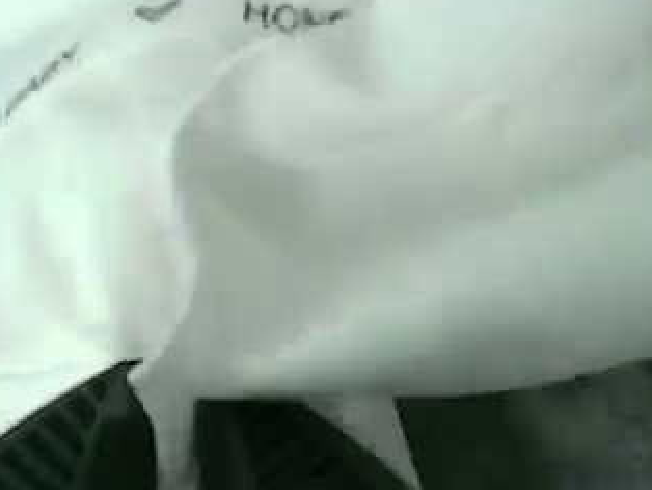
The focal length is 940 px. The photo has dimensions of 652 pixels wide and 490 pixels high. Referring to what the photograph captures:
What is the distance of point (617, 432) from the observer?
0.151 meters

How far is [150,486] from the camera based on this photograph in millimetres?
124

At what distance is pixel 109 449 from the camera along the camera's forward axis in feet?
0.366

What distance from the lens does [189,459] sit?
124 mm

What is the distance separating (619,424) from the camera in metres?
0.150

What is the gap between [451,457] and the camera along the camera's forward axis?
159 mm

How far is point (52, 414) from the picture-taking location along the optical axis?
0.366ft

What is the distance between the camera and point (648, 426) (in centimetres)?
14.9
